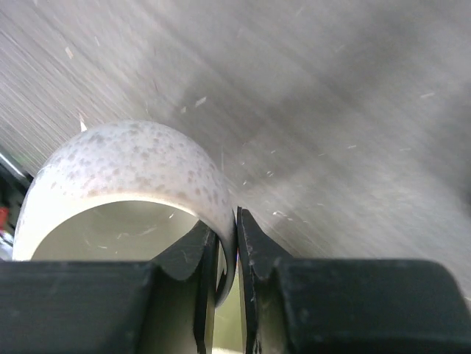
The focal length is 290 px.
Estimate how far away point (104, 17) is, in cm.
23.6
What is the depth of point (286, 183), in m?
0.226
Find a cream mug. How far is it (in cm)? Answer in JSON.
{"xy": [129, 184], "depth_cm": 9.5}
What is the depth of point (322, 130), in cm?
20.5
